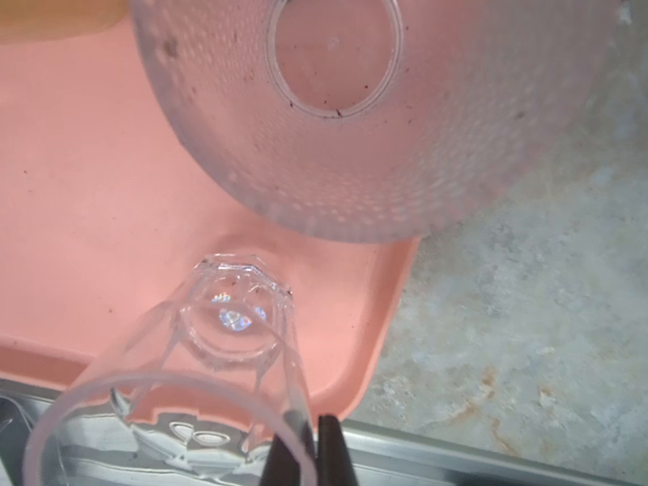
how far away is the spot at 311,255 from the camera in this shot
around 15 centimeters
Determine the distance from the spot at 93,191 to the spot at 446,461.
around 20 centimeters
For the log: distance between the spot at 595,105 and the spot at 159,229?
around 17 centimeters
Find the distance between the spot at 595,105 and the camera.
around 14 centimeters
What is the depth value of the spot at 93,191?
around 14 centimeters
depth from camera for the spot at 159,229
around 15 centimeters
